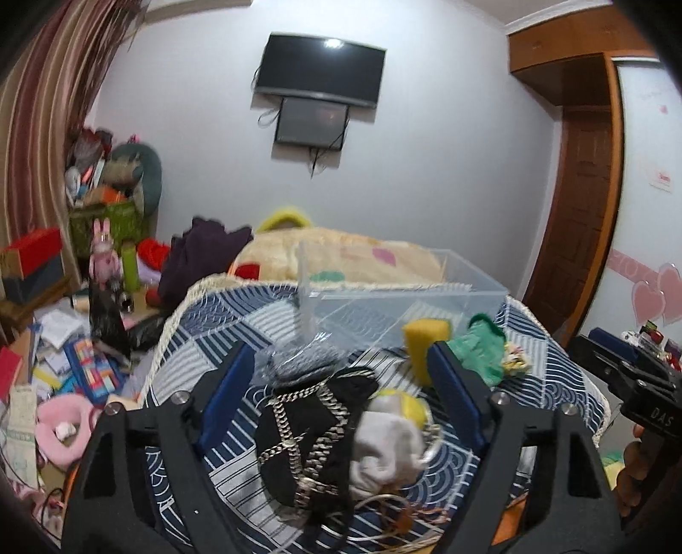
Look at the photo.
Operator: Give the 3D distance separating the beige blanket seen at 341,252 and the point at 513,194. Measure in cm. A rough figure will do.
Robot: About 202 centimetres apart.
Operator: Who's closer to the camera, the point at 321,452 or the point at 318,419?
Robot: The point at 321,452.
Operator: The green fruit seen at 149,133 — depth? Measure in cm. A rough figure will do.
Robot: I can't tell, because I don't see any green fruit.
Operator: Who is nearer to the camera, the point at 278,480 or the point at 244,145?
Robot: The point at 278,480 is closest.
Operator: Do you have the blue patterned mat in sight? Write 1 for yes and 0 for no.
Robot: 1
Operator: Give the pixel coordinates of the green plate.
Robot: I don't see a green plate.
